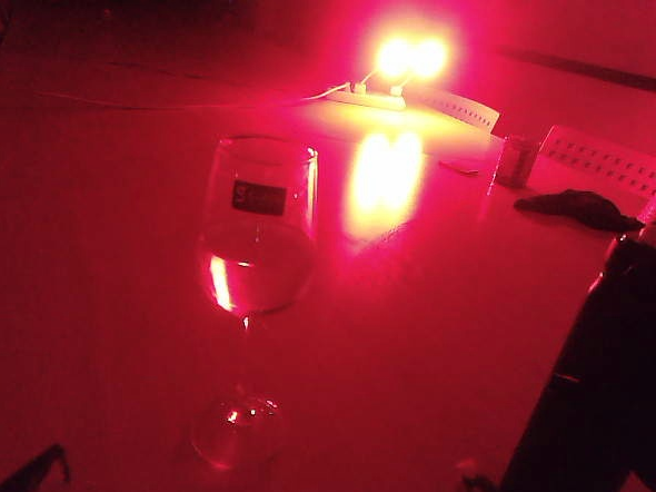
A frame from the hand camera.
Question: Does the thermos cup at (589, 412) appear on the right-hand side relative to the gripper? Write 1 for yes and 0 for no.
Answer: 1

Question: From this vantage point, how far off is the thermos cup at (589, 412) (mm)?
Answer: Approx. 292 mm.

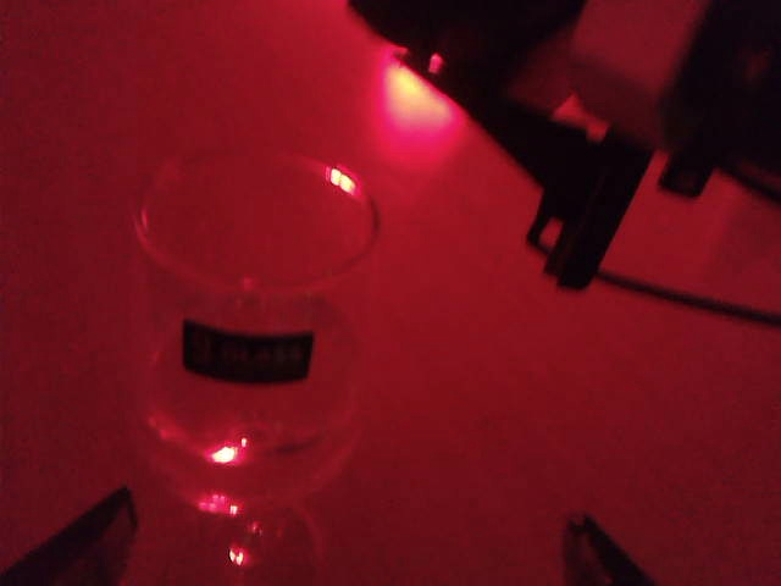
Question: Does the dark label at (247, 352) appear on the right-hand side relative to the gripper? Write 1 for yes and 0 for no.
Answer: 0

Question: From this vantage point, how far off is the dark label at (247, 352) (mm)?
Answer: Approx. 124 mm.

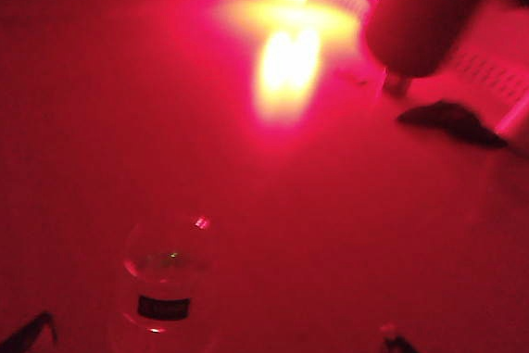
Question: Does the wide dark cylinder at (425, 7) appear on the right-hand side relative to the gripper? Write 1 for yes and 0 for no.
Answer: 1

Question: From this vantage point, how far off is the wide dark cylinder at (425, 7) (mm)?
Answer: Approx. 231 mm.

